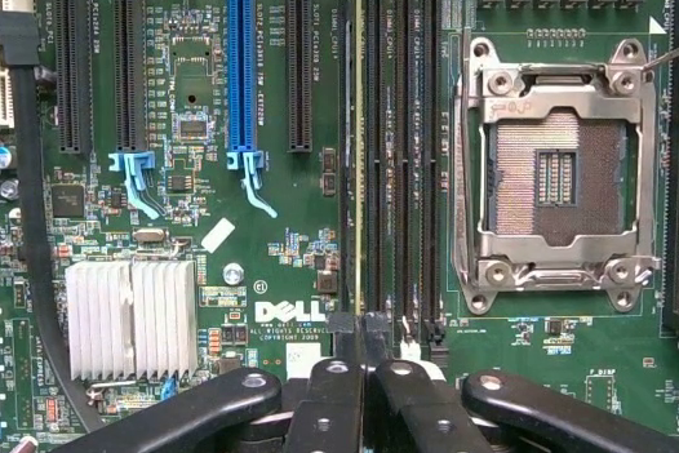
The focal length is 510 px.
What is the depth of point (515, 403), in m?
0.093
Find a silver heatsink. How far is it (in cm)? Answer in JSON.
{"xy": [132, 310], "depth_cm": 18.5}
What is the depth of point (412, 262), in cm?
19.1
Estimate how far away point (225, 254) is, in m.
0.193
